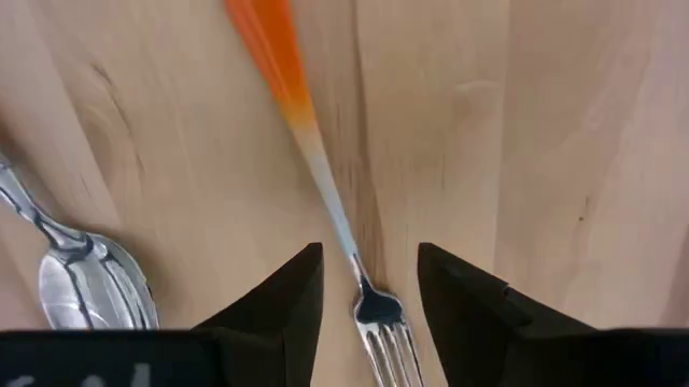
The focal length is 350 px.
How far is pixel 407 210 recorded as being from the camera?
0.12 metres

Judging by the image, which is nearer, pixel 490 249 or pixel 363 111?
pixel 363 111

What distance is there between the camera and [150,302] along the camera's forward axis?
12.7 centimetres

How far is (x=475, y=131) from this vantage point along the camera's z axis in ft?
0.37

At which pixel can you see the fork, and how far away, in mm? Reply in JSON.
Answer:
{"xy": [322, 184], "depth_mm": 117}

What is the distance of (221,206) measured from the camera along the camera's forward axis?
119mm

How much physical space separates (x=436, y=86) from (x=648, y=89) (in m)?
0.07

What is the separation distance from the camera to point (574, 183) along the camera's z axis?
0.12 metres

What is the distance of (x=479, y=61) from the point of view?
0.11m

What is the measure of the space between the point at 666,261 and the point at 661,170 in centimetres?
4.3

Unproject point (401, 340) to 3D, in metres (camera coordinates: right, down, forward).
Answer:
(0.025, 0.060, 0.143)

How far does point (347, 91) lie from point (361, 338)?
97 millimetres

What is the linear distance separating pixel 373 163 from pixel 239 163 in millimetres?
44

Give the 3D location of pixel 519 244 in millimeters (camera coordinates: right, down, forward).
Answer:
(68, 18, 132)

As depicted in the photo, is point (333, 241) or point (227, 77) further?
point (333, 241)

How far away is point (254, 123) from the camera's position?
0.357 feet

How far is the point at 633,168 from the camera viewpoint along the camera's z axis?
123mm
